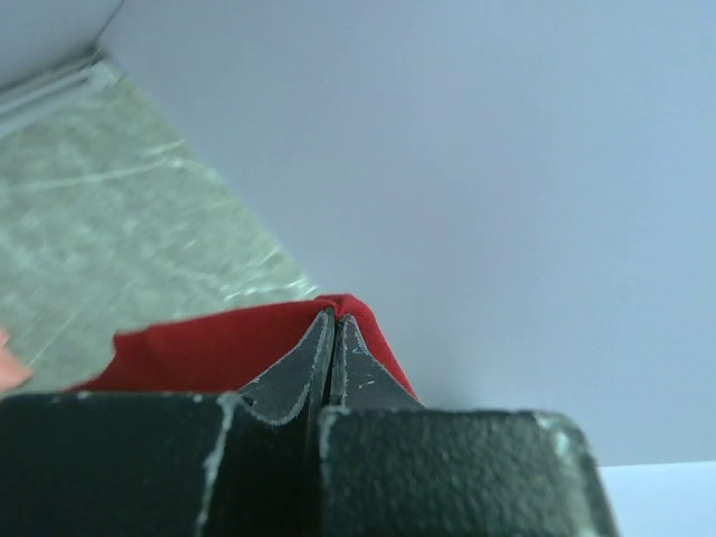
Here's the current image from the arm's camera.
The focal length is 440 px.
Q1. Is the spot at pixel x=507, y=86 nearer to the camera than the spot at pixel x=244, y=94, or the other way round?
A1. spot at pixel x=507, y=86

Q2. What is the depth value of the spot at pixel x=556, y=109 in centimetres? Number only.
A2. 51.9

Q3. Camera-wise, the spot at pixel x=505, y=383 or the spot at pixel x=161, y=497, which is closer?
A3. spot at pixel x=161, y=497

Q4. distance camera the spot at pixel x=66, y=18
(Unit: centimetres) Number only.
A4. 50.0

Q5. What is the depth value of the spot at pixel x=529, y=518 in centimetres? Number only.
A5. 2.8

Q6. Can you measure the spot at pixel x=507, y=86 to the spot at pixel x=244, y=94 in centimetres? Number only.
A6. 35.3

